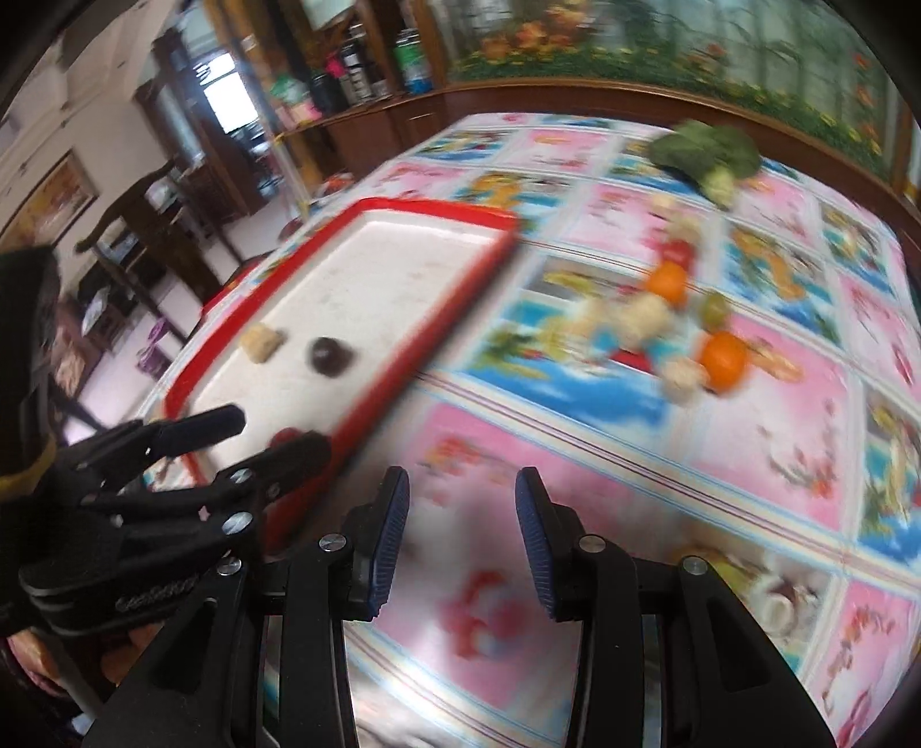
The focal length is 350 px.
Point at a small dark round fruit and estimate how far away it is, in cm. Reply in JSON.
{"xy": [331, 357], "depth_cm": 22.1}
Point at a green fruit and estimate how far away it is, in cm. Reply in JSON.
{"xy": [714, 310], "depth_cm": 17.1}
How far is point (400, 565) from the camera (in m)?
0.157
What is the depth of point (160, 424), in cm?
12.5
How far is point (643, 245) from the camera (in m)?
0.243
